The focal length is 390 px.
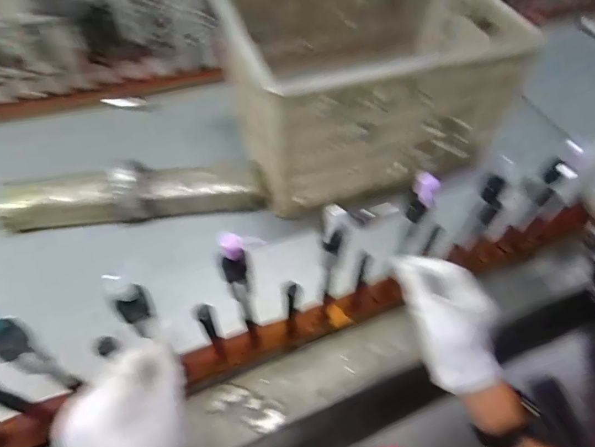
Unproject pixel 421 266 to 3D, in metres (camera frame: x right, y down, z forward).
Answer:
(0.128, 0.044, 0.388)

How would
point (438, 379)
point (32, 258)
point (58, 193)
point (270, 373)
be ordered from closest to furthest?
point (438, 379) → point (270, 373) → point (58, 193) → point (32, 258)

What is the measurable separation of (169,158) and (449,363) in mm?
723

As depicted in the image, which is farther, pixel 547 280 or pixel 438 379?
pixel 547 280

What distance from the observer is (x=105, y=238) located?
802 millimetres

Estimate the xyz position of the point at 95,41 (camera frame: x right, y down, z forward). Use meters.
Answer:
(-0.377, -0.340, 0.808)

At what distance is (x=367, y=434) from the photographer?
74.7cm

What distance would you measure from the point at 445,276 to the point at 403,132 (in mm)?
586

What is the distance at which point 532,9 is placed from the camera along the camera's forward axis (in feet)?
4.22

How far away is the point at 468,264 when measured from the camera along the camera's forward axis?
62.6 cm

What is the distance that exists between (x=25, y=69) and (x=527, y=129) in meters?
1.13

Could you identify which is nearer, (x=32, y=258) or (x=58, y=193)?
(x=58, y=193)

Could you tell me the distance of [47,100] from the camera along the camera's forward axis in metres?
0.85

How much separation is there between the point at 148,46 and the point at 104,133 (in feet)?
0.64

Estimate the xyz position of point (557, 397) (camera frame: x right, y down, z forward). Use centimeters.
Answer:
(24.8, 16.6, 34.2)

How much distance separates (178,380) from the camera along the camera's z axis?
1.130 ft

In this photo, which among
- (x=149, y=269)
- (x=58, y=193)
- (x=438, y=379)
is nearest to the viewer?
(x=438, y=379)

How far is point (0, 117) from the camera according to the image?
84.4cm

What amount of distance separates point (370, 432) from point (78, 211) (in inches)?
26.09

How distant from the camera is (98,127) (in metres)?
0.83

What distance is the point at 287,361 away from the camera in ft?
1.86

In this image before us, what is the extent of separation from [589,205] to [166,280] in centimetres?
77.4

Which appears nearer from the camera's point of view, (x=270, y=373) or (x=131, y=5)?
(x=270, y=373)
